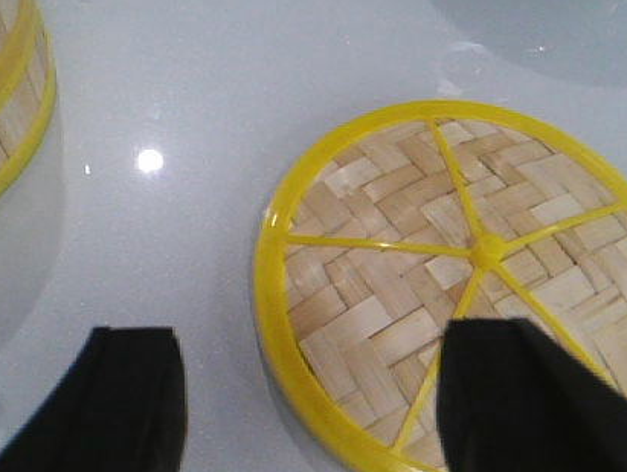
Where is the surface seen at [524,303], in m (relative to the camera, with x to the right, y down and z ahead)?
(0.099, 0.031, 0.361)

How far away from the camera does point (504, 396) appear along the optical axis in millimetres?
96

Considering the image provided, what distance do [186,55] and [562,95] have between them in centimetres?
23.5

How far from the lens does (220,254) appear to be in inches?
15.62

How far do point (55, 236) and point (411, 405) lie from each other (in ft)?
0.65

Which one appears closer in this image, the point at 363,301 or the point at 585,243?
the point at 363,301

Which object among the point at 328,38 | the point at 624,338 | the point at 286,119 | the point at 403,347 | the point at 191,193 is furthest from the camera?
the point at 328,38

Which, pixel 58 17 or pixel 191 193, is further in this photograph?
pixel 58 17

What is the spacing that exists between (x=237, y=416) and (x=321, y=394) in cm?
4.7

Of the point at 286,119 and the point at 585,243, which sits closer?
the point at 585,243

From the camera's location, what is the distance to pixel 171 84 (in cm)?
44.1

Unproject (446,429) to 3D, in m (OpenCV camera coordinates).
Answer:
(0.019, 0.027, 0.111)

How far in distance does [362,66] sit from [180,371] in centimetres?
38.2

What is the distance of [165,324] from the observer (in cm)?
37.7

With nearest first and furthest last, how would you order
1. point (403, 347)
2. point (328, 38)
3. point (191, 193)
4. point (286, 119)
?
point (403, 347)
point (191, 193)
point (286, 119)
point (328, 38)

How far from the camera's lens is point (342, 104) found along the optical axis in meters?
0.45

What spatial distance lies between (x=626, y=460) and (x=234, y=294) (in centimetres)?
31.9

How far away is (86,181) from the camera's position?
16.00 inches

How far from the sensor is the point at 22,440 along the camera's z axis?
0.275 ft

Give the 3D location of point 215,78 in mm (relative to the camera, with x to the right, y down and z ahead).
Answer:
(-59, -95, 447)

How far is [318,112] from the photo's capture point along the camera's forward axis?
0.45 meters

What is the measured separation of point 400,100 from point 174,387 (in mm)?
376

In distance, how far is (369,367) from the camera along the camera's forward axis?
1.128 ft
